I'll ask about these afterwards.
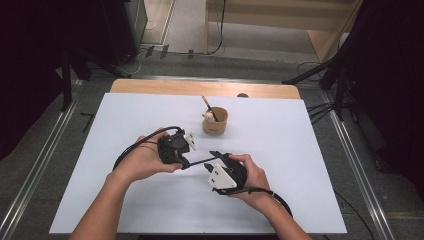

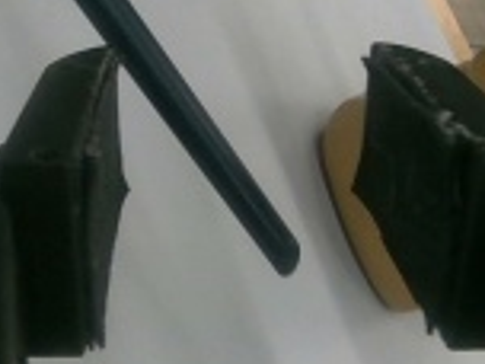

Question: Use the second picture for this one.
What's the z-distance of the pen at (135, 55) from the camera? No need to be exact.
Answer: 10 cm

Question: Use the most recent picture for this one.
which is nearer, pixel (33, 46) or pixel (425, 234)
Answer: pixel (425, 234)

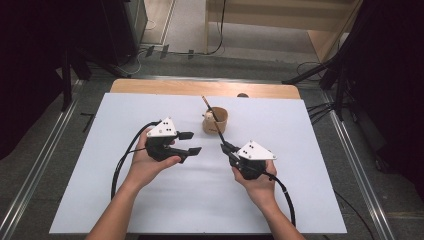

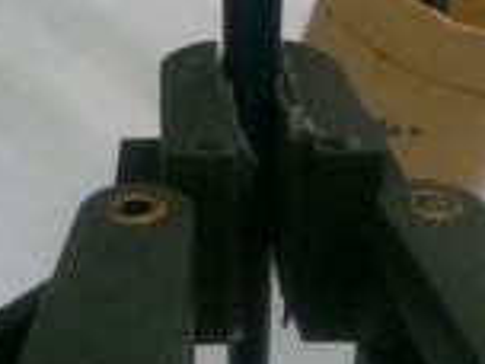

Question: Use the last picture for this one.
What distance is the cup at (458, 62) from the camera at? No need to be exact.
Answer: 19 cm

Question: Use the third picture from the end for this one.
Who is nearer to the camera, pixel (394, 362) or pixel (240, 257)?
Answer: pixel (240, 257)

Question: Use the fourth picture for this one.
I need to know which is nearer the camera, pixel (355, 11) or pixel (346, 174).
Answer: pixel (346, 174)

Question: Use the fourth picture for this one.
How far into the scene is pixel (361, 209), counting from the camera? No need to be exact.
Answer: 8 cm

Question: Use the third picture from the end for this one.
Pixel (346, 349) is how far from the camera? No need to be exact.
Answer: 22 cm

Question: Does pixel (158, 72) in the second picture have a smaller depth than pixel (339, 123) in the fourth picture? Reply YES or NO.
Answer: NO

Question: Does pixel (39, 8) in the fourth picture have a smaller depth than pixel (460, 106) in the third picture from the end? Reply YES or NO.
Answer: NO

